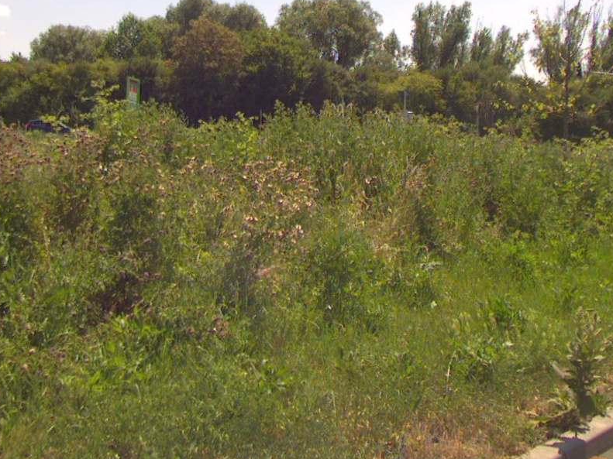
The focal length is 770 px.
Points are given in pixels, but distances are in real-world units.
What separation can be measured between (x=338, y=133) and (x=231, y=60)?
51525 millimetres

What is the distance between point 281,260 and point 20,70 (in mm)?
65771

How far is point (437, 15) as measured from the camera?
243ft

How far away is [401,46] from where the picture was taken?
78.8m

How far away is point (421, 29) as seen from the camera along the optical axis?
7674cm

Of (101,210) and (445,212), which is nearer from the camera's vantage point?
(101,210)

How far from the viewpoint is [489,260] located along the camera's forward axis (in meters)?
7.81

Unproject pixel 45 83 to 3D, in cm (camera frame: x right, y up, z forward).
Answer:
(-2278, 1219, 6427)

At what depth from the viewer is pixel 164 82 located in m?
68.9

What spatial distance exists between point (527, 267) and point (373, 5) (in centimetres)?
7347

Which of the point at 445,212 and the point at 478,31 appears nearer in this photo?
the point at 445,212

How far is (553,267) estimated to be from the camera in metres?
8.29

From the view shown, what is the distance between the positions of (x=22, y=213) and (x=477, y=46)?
241 feet

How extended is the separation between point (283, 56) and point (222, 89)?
598cm

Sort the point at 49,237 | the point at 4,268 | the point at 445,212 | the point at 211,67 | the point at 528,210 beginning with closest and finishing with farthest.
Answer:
the point at 49,237
the point at 4,268
the point at 445,212
the point at 528,210
the point at 211,67

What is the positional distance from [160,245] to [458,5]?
74.8 m

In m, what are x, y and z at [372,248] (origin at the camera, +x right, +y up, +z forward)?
(0.53, -0.14, 6.58)

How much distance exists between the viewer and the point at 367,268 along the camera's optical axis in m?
6.64

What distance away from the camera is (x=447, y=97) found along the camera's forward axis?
67.1 metres

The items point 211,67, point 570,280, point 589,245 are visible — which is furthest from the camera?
point 211,67

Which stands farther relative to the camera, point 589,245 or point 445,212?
point 589,245

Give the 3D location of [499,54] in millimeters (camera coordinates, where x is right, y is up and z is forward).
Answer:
(18563, 16471, 76307)

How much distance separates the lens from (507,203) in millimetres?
10053
